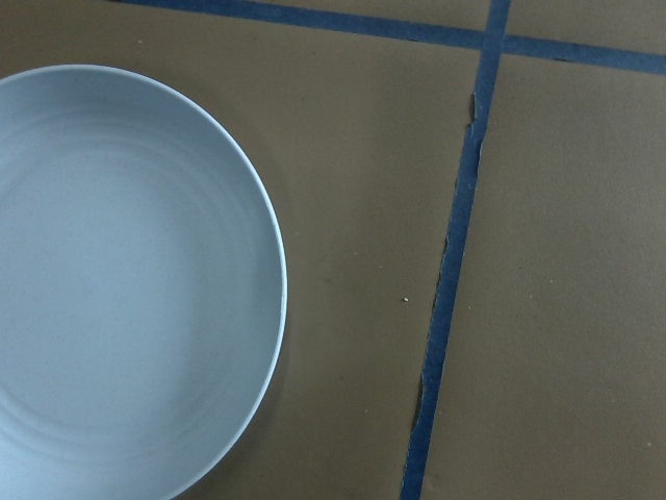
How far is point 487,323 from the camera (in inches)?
9.73

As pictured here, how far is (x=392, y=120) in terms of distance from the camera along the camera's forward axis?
0.255 m

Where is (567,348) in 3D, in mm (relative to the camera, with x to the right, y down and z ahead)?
(118, 51, 243)

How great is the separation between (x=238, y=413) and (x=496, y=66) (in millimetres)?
221

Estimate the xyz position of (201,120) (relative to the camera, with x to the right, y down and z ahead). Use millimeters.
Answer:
(-68, -65, 245)

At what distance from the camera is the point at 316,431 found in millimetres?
254

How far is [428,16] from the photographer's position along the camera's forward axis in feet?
0.837

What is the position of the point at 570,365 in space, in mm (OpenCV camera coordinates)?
(119, 59, 243)

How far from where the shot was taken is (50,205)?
26.6 centimetres

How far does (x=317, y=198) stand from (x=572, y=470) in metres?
0.189

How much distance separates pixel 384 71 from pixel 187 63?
0.357 ft

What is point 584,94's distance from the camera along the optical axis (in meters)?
0.246

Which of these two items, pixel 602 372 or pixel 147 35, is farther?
pixel 147 35

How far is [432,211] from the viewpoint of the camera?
0.252m

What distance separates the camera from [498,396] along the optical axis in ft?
0.805

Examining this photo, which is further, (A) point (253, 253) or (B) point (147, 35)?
(B) point (147, 35)

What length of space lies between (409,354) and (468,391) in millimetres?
35

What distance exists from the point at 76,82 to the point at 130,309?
0.402ft

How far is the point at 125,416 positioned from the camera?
0.851 ft

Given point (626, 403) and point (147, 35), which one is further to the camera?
point (147, 35)

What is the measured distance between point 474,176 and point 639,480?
173 millimetres
